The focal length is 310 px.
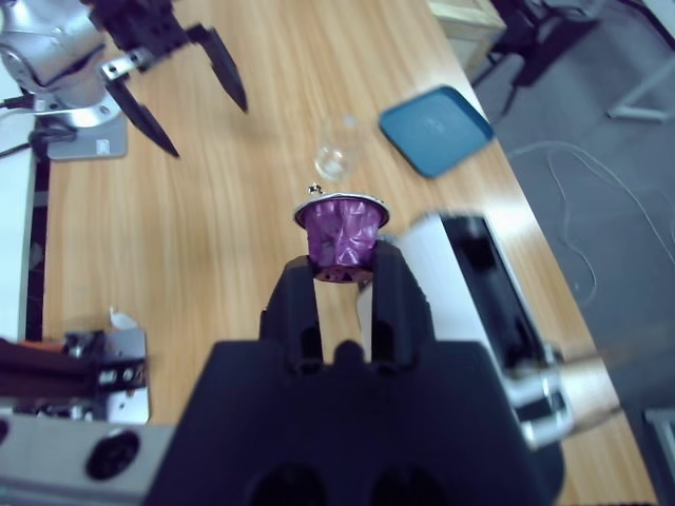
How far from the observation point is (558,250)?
5.519 ft

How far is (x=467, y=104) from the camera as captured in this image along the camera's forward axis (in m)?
0.68

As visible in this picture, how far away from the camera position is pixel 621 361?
1530 mm

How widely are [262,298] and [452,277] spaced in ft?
0.88

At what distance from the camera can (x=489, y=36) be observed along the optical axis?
122.7 centimetres

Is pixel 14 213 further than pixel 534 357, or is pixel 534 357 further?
pixel 14 213

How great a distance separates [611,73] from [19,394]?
3.88 meters

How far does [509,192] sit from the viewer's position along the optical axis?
2.094 feet

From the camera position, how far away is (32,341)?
355 mm

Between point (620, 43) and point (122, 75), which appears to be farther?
point (620, 43)

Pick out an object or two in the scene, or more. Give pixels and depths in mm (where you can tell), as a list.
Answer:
- machine [475,274]: 271 mm
- tray [436,129]: 646 mm
- purple capsule [341,232]
- glass [338,150]

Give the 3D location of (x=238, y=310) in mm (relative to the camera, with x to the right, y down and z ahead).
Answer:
(-145, 58, 421)

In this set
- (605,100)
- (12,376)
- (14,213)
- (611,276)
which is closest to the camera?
(12,376)

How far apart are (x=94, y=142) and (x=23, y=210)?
0.428ft

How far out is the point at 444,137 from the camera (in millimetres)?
643

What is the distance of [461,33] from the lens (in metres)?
1.18

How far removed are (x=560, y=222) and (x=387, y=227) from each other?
168.8cm

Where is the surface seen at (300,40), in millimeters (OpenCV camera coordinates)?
(-95, -466, 639)
